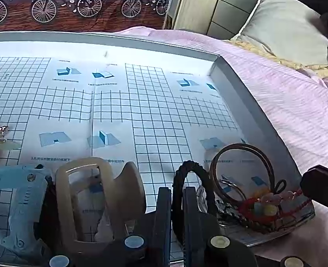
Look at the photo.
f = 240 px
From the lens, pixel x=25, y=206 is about 4 inches away.
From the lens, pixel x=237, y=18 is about 39 inches away.
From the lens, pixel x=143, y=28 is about 19 inches away.
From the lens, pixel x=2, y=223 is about 5 inches away.
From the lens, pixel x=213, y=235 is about 3 inches away.
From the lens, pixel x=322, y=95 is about 13 inches away.
